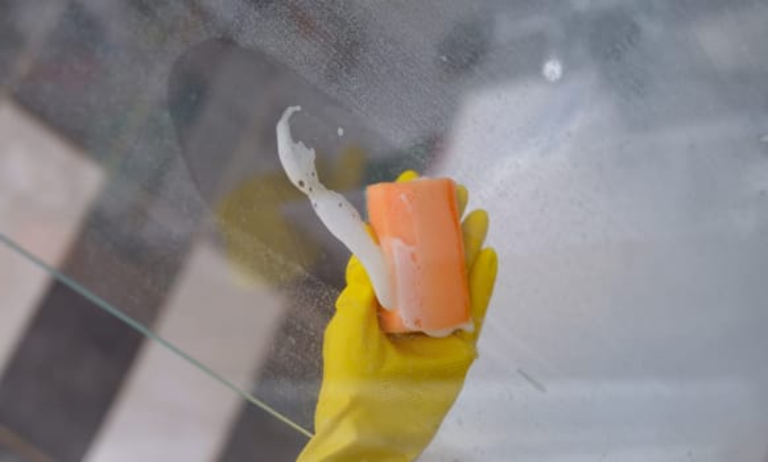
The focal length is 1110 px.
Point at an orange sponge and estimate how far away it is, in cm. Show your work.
Location: (421, 255)
Edge pixels: (408, 181), (436, 335)
Size in the image = √((436 − 408)² + (335 − 181)²) = 157 px
Physical size ≈ 10.5 cm
Distance = focal length × physical size / size in the image = 1110 × 10.5 / 157 = 74.2 cm
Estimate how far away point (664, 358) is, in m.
0.85
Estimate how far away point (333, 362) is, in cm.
77.5
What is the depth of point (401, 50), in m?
0.84
